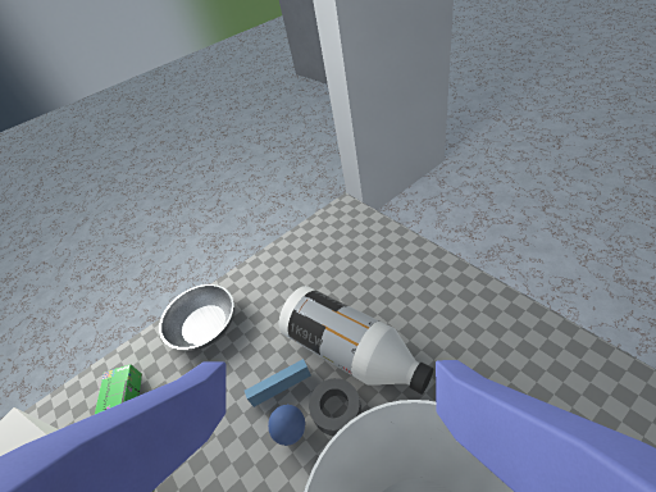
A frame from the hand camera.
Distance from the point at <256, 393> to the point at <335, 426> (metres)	0.097
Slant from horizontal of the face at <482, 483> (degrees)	77
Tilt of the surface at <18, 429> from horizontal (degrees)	0
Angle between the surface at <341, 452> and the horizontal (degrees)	87
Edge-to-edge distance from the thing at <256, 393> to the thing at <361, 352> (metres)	0.012
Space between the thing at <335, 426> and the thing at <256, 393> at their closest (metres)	0.024
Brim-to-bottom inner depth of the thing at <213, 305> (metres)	0.024
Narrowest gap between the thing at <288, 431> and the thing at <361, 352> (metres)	0.060
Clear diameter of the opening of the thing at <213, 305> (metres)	0.101
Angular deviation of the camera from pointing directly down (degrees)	45
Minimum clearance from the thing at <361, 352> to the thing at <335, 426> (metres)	0.008
